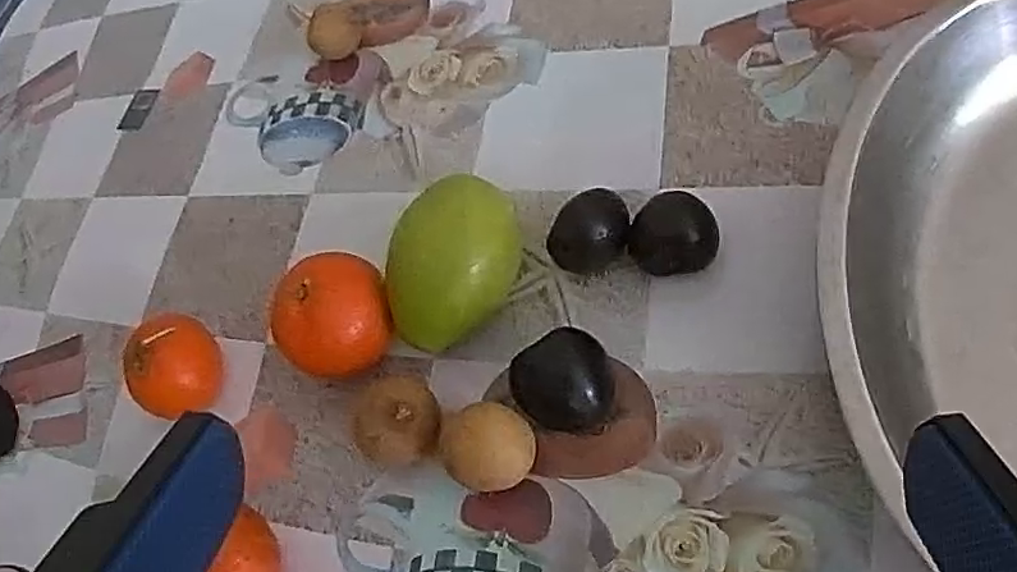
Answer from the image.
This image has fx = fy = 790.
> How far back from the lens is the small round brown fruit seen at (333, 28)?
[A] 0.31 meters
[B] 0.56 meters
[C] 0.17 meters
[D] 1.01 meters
A
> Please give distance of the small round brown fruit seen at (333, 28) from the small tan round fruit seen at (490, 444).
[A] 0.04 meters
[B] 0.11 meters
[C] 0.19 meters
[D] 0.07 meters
C
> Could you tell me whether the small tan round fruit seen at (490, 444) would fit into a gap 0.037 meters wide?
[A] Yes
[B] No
A
